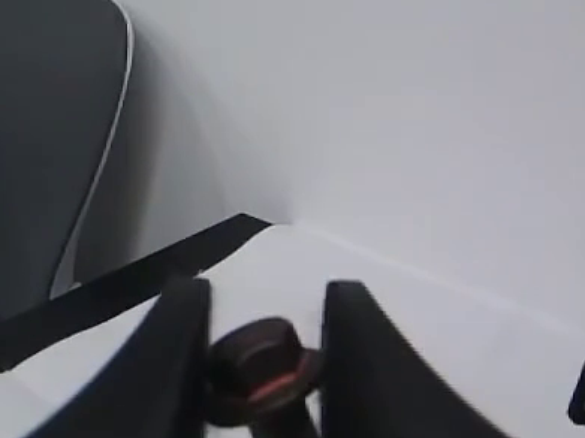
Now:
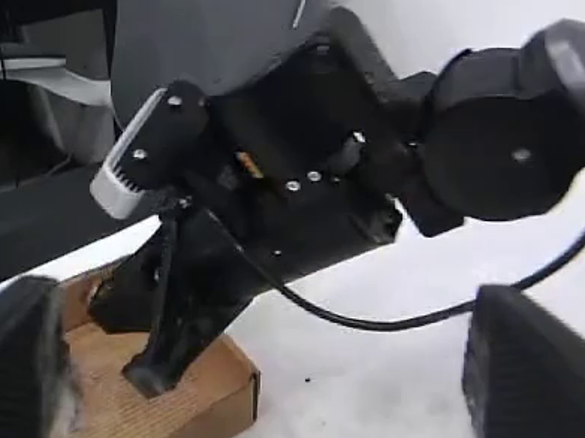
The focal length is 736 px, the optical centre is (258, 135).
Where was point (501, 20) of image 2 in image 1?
[314, 167]
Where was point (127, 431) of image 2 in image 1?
out of view
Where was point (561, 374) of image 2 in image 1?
on the gripper
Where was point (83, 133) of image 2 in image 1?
out of view
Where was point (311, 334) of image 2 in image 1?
out of view
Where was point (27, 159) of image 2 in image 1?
out of view
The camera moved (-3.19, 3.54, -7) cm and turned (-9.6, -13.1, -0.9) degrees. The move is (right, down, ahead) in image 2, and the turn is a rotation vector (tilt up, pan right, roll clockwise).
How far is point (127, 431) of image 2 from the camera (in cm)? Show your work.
Match in image 1: out of view, so can't triangulate
Depth ≈ 45.2 cm
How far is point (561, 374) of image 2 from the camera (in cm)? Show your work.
Match in image 1: it moves with the camera, so can't triangulate
Depth ≈ 8.8 cm
